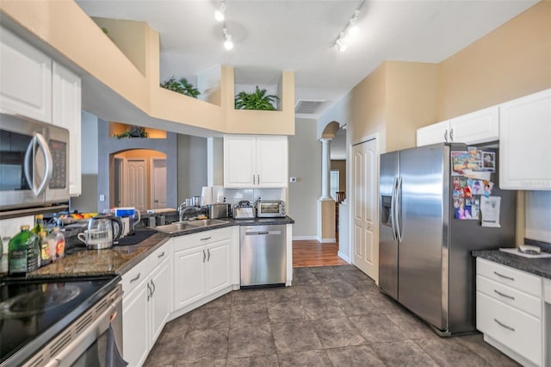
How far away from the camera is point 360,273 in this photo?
4.07 meters

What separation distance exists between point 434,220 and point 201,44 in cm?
322

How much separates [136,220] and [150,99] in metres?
1.29

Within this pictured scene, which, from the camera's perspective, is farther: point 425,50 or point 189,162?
point 189,162

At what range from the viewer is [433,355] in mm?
2150

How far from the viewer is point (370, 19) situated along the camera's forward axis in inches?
102

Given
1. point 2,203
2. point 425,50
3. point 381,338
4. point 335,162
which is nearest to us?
point 2,203

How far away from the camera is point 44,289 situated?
1.33m

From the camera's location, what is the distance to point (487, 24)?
2.68m

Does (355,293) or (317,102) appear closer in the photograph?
(355,293)

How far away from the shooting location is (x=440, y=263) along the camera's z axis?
2.40 m

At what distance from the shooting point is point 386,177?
3.16 m

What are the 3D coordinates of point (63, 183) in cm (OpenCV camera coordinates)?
(-117, 0, 140)

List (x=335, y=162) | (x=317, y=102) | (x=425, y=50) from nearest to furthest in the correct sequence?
(x=425, y=50) → (x=317, y=102) → (x=335, y=162)

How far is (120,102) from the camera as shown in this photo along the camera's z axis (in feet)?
7.70

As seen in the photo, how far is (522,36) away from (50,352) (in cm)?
418

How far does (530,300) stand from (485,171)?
1105 millimetres

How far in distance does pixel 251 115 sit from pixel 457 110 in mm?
2721

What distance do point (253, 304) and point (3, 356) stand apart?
8.13ft

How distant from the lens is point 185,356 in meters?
2.13

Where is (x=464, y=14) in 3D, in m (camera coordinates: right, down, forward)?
(1.88, -1.68, 2.52)

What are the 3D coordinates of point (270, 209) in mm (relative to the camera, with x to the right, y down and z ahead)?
(-70, 388, 3762)

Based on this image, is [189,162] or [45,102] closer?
[45,102]
